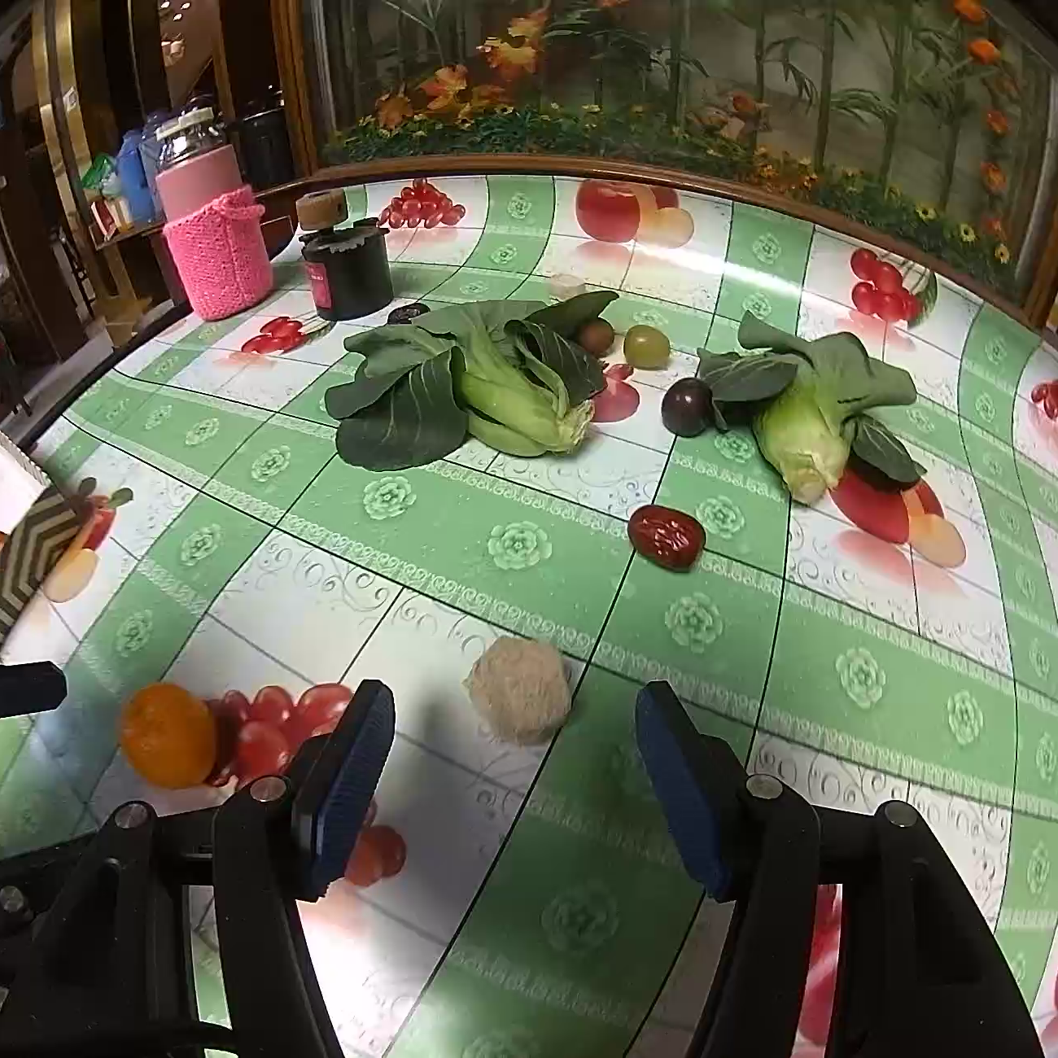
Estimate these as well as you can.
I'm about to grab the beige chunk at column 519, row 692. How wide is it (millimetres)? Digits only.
29

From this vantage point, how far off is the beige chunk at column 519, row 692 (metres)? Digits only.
0.130

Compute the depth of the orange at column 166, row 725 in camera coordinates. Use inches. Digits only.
4.4

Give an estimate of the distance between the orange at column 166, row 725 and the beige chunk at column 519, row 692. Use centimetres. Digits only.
10.3

